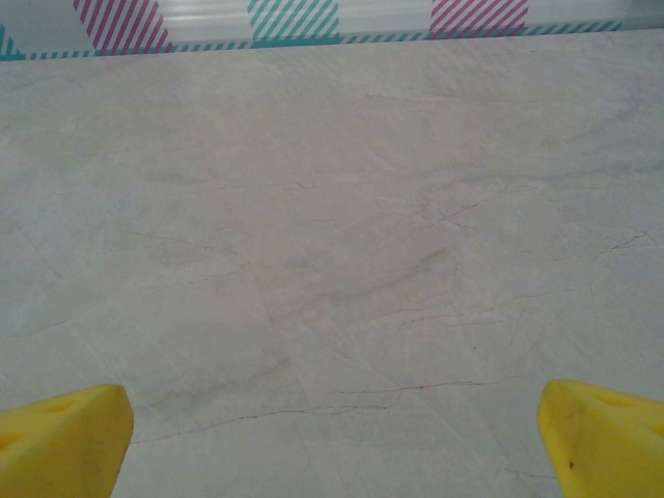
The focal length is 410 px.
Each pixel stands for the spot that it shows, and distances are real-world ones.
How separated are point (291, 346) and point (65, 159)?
22.7 cm

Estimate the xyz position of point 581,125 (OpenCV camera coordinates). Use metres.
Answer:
(0.168, -0.083, 0.267)

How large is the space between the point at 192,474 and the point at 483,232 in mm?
174

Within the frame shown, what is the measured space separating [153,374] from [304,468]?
0.08m

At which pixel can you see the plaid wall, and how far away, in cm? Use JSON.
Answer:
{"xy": [301, 21], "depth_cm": 39.5}

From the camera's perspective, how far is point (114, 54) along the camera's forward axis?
0.43 metres

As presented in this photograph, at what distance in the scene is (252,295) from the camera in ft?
0.66

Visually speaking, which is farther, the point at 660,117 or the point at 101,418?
the point at 660,117

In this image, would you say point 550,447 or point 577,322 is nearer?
point 550,447

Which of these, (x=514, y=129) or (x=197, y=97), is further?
(x=197, y=97)

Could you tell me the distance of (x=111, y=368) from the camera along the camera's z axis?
0.18 meters

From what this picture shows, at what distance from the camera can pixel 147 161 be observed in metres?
0.28

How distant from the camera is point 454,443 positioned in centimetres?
15.0

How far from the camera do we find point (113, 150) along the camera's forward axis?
28.9cm

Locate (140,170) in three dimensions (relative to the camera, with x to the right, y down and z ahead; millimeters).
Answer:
(-125, -54, 272)

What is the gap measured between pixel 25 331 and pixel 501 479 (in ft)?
0.72

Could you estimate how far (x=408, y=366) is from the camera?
0.17 meters

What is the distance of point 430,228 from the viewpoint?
0.717 feet
